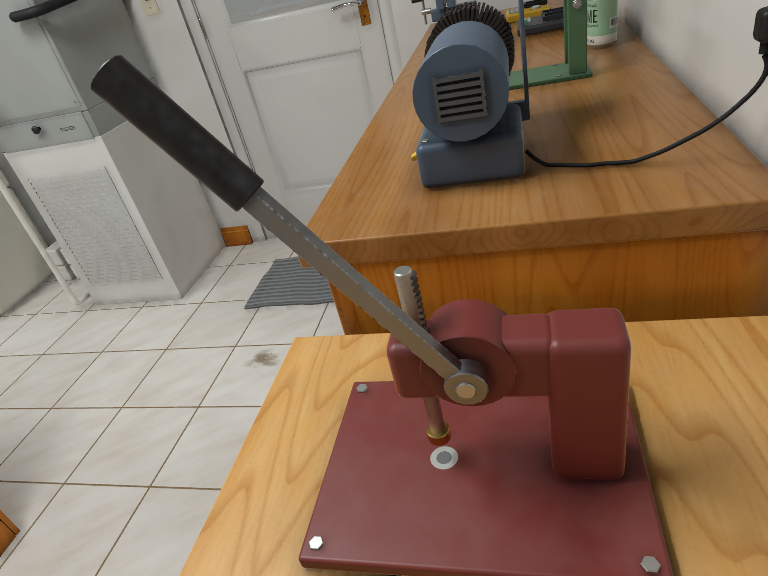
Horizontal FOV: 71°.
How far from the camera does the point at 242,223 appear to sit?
2.869m

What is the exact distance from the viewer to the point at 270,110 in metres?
2.521

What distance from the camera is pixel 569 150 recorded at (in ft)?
2.675

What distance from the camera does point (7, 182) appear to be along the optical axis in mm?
2863

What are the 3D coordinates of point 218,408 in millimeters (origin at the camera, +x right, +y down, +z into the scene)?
(-572, 416, 1862)

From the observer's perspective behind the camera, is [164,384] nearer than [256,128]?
Yes

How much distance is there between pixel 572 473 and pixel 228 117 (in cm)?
247.6

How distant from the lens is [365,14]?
7.225 feet

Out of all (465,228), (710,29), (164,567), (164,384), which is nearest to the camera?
(465,228)

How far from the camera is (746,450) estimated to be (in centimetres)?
48.4

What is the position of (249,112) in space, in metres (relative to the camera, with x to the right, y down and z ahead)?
(-0.634, -0.827, 2.542)

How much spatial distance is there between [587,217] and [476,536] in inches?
15.24

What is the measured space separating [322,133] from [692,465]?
2311mm

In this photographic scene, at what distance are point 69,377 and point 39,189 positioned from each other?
828 mm

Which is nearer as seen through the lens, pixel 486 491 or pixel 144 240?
pixel 486 491

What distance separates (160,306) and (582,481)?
2.411m

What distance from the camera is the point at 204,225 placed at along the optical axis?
9.111 ft

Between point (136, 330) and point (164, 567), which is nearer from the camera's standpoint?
point (164, 567)

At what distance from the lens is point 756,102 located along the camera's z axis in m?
0.678

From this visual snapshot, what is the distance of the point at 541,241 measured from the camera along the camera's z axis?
26.45 inches

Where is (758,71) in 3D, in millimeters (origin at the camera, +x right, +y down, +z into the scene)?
(463, -267, 666)

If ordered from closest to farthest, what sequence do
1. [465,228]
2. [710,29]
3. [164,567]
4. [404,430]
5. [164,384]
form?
[404,430]
[465,228]
[710,29]
[164,567]
[164,384]

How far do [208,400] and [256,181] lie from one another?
1719mm
